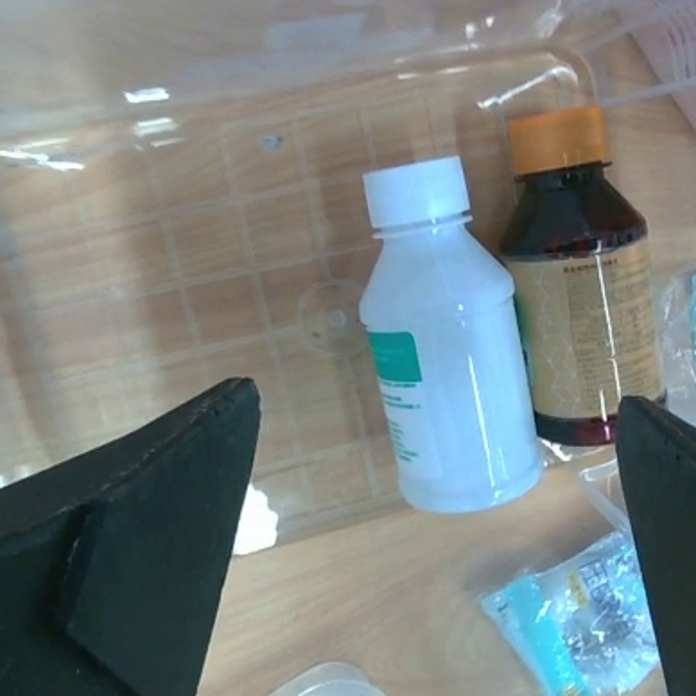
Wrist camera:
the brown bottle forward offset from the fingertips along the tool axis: 6.0 cm
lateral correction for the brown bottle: Right
